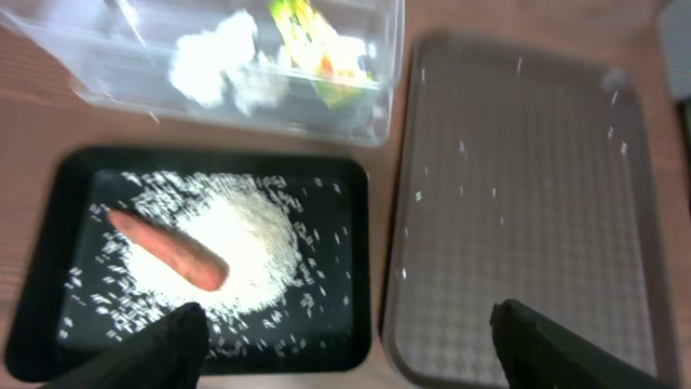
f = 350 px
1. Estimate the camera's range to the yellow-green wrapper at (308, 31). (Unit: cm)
36.7
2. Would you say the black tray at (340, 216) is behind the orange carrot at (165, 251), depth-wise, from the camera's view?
yes
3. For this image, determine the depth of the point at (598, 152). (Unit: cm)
42.7
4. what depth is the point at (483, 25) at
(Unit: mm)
473
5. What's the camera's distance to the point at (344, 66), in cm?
38.5
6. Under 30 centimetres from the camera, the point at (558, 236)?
no
